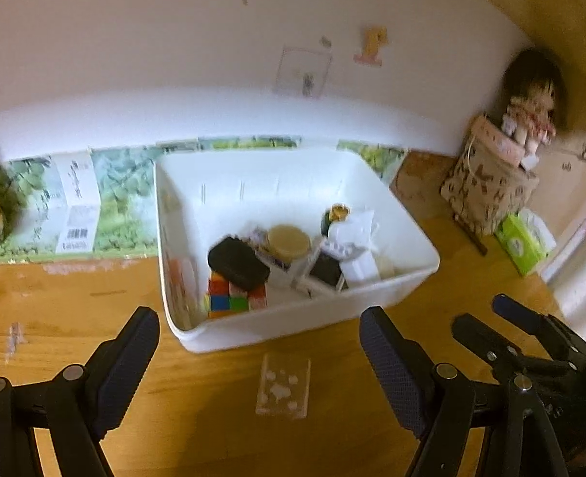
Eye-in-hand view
Input: Which object, the point at (60, 310) or the point at (178, 226), has more distance to the camera?
Output: The point at (178, 226).
Input: Tell me the distance from the camera to the white bin at (411, 280). [mm] Roughly is fine. It may not be in the frame, in which case answer 'can't see it'.
Output: 326 mm.
Input: From where this photo was taken, how far away is the point at (142, 20)? [mm] Roughly is fine.
Output: 232 mm.
Input: At which pixel can you see the round yellow tin, and how far away, in mm? It may not be in the frame, in which case answer 'can't see it'.
Output: (288, 241), 355 mm
Input: Find the colourful puzzle cube and give the pixel. It may not be in the frame, in which case answer 'can't see it'.
Output: (237, 302)
